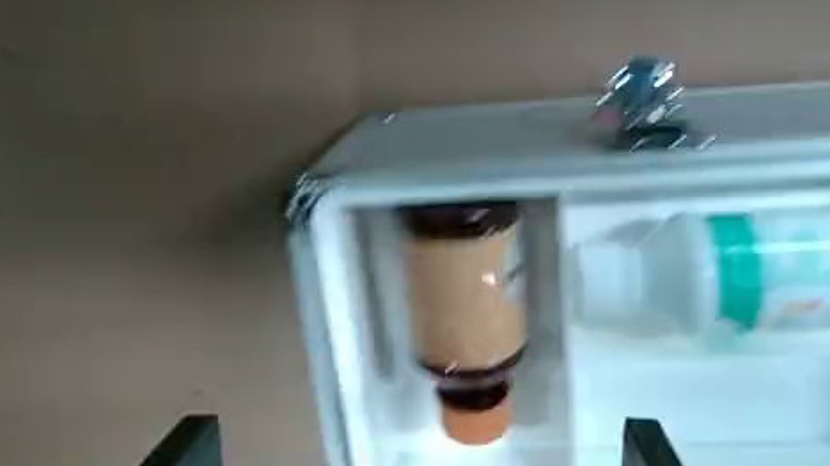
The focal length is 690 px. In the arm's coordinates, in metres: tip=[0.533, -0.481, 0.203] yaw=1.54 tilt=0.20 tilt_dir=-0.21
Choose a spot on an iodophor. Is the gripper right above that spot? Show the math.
Iodophor: at (470, 293)
Going straight down, the gripper lands at: (451, 276)
Offset right in the image ≈ 0.007 m
Offset up in the image ≈ -0.007 m
Image right, in the arm's axes = (cos(yaw), sin(yaw)) = (cos(1.54), sin(1.54)) = (0.031, 1.000)
Image up, in the arm's axes = (-sin(yaw), cos(yaw)) = (-1.000, 0.031)
Move = offset right × image right + offset up × image up = 0.007 × (0.031, 1.000) + (-0.007) × (-1.000, 0.031) = (0.007, 0.007) m
Goal = tip + move = (0.533, -0.481) + (0.007, 0.007) = (0.540, -0.474) m
Distance to move = √(0.007² + 0.007²) = 0.010 m
Lined up (within 0.02 m)? 0.010 < 0.02, so yes
